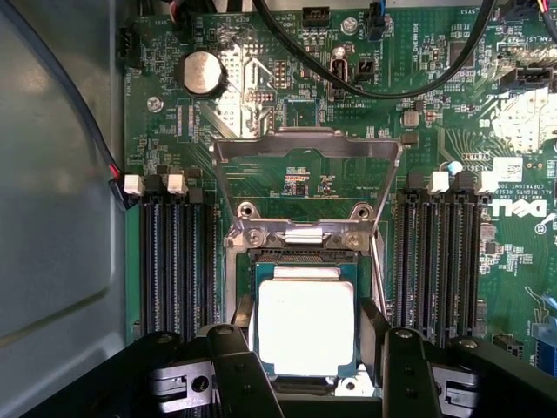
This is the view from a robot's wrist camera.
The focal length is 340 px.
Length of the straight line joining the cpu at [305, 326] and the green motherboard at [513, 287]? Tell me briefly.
roughly 10.3 centimeters
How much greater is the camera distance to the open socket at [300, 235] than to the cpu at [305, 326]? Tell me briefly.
Roughly 2.1 centimeters.
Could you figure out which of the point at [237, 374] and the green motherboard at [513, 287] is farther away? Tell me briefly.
I'd go with the green motherboard at [513, 287].
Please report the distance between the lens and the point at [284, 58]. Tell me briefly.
Estimated at 16.5 centimeters.
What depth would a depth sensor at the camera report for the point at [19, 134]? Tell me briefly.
11.3 centimeters or so.
